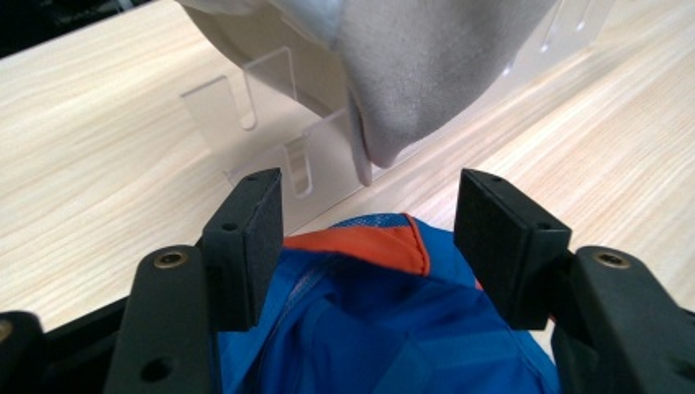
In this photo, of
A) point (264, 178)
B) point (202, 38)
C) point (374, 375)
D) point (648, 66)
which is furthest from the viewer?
point (202, 38)

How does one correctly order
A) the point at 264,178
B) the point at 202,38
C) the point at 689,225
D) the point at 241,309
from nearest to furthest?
the point at 241,309 < the point at 264,178 < the point at 689,225 < the point at 202,38

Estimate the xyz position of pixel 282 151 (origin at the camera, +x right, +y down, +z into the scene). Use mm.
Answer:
(-31, -22, 172)

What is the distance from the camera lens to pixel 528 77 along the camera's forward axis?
0.864 ft

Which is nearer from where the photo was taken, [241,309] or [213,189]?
[241,309]

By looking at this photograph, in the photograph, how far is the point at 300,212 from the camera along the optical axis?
20.1 centimetres

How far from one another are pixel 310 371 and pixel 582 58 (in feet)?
1.01

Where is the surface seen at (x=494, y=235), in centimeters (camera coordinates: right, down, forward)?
(3.5, 0.9, 8.5)

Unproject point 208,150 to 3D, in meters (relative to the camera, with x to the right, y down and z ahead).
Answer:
(-0.097, -0.033, 0.250)

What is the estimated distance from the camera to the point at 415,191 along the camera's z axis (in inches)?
8.68

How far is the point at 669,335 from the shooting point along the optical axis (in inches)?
2.06

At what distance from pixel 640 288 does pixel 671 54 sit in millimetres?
322

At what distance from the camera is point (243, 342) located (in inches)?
5.26

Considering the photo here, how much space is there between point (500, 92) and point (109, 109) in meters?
0.30

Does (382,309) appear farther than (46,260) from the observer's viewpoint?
No

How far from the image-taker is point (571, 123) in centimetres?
24.3

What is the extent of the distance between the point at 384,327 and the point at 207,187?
15.2 cm

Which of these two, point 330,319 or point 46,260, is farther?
point 46,260

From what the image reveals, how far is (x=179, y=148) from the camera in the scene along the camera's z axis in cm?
25.3

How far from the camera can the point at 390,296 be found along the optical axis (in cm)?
14.8

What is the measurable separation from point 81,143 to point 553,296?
0.31 metres

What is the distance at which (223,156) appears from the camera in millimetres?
225

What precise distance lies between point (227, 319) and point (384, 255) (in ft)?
0.25
